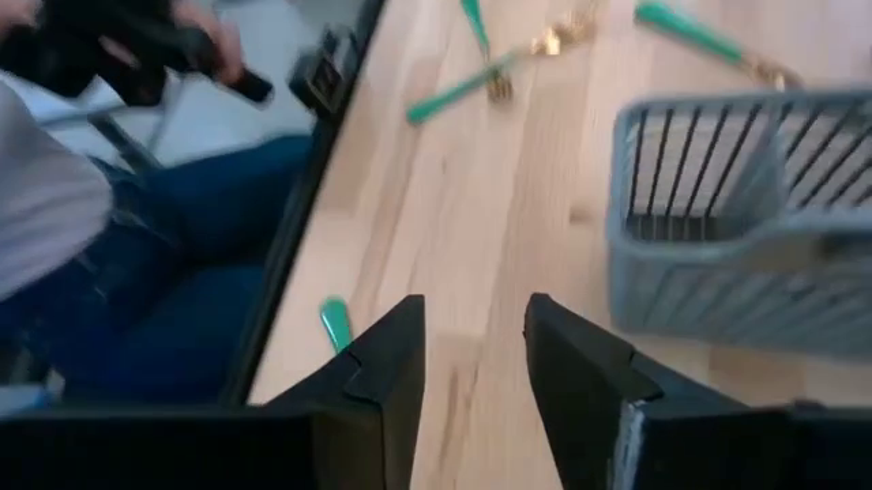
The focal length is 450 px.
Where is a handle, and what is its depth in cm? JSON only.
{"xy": [425, 108], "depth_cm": 41.8}
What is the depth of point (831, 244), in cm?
12.1
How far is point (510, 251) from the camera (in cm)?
33.6
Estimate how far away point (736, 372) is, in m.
0.260
